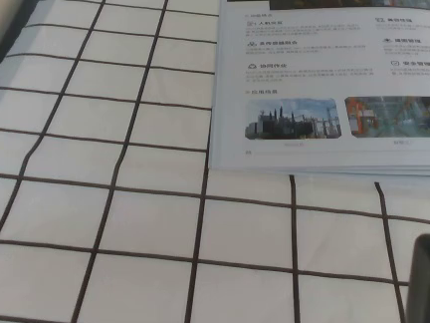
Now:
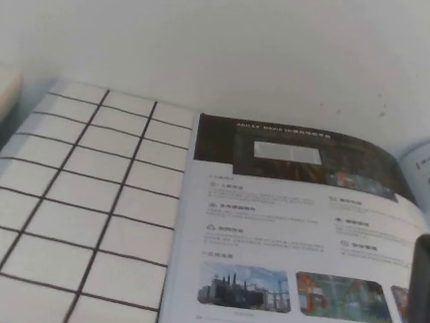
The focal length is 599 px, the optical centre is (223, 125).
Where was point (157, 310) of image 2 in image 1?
[206, 151]
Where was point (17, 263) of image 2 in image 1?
[61, 123]
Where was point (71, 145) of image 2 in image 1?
[98, 4]
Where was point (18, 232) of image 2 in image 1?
[58, 95]
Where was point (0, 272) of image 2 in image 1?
[46, 133]
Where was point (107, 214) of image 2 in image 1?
[145, 67]
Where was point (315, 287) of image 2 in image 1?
[365, 110]
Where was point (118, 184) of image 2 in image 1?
[152, 37]
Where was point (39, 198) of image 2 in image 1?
[74, 60]
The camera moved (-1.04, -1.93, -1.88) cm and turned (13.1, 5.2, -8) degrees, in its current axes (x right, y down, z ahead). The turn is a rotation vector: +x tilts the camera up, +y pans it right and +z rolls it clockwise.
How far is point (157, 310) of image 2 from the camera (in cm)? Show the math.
Same point in image 1: (206, 151)
Lens distortion: small
Corrected for the turn = (206, 151) rotated by (-13.1, -5.2, 8) degrees = (136, 286)
Shift in y = 286 - 310 = -24 px
Pixels from centre = 286 - 125 = 161 px
Depth = (focal length * move down - pixels from centre * move ahead) / shift = (599 * (-1.93) - 161 * (-1.88)) / (-24) = (-1156.07 - (-302.68)) / (-24) = -853.39 / (-24) = 35.6 cm
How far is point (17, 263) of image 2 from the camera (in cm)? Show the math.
Same point in image 1: (61, 123)
Lens distortion: small
Corrected for the turn = (61, 123) rotated by (-13.1, -5.2, 8) degrees = (-11, 236)
Shift in x = -11 - 17 = -28 px
Pixels from centre = -11 - 223 = -234 px
Depth = (focal length * move right - pixels from centre * move ahead) / shift = (599 * (-1.04) - (-234) * (-1.88)) / (-28) = (-622.96 - 439.92) / (-28) = -1062.88 / (-28) = 38.0 cm
